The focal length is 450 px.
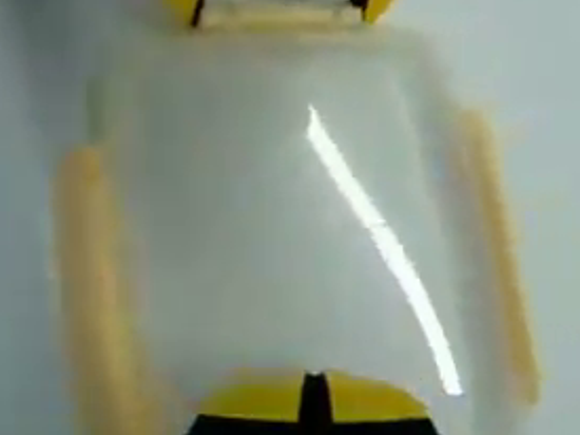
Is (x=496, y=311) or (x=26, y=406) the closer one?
(x=26, y=406)

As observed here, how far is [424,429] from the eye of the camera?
76 mm

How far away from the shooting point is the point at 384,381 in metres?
0.140

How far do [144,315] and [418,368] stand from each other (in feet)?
0.302

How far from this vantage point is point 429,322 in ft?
0.481

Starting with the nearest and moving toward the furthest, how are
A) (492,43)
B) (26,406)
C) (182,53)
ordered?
(26,406), (182,53), (492,43)

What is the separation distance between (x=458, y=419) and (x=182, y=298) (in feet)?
0.346

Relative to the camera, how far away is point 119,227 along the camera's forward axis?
133mm

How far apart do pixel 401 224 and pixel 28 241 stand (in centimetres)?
12.6

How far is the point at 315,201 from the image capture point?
0.147m

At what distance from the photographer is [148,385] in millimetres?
126

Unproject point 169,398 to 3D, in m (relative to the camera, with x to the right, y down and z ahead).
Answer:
(-0.037, 0.056, 0.126)

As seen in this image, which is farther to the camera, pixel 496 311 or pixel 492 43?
pixel 492 43

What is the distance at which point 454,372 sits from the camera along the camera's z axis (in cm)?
14.5

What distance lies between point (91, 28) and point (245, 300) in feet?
0.371

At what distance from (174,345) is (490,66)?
6.66 inches

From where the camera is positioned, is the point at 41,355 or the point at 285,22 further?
the point at 285,22

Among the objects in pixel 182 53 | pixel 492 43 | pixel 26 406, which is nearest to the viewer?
pixel 26 406

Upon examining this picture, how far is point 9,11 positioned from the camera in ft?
0.451

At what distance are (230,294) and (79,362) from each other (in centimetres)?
5.4

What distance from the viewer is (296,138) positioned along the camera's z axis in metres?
0.150

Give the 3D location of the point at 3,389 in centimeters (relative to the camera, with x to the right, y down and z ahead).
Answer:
(-9.3, 5.8, 11.5)

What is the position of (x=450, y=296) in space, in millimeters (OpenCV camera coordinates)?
(57, 29, 150)
